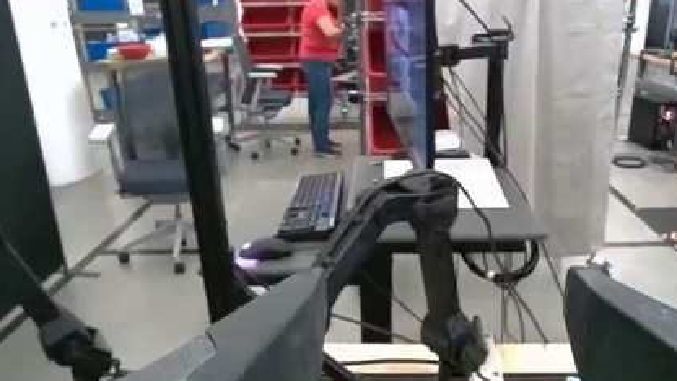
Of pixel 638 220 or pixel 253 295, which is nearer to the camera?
pixel 253 295

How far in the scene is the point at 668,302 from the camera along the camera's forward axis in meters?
2.397

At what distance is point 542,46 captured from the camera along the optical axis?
2111 millimetres

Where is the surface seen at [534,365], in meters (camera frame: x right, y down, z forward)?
(0.364, 0.325, 0.931)

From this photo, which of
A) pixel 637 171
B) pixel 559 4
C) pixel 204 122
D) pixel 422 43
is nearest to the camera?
pixel 204 122

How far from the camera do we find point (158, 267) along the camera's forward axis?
10.254 ft

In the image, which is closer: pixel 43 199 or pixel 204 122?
pixel 204 122

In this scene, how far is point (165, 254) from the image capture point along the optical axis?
3.279 meters

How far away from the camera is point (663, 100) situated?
4283mm

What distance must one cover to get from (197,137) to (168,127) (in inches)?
106.20

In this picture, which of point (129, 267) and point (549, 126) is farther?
point (129, 267)

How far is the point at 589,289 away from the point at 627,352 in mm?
15

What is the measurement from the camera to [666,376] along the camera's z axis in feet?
0.218

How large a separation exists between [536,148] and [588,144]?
0.246m

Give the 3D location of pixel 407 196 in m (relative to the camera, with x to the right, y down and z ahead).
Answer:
(0.089, 0.007, 0.664)

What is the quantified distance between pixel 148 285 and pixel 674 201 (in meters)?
3.466

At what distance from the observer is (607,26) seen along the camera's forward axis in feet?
6.803

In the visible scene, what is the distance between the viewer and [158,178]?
9.807 feet

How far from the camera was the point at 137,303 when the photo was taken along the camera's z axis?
279.1 cm

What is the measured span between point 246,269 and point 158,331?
5.124 feet

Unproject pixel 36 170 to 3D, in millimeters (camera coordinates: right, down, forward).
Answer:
(-1613, -107, 2997)

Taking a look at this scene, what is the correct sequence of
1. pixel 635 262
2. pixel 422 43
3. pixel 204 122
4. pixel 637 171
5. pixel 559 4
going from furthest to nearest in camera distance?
pixel 637 171 > pixel 635 262 > pixel 559 4 > pixel 422 43 > pixel 204 122

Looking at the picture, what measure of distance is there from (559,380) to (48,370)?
87.18 inches
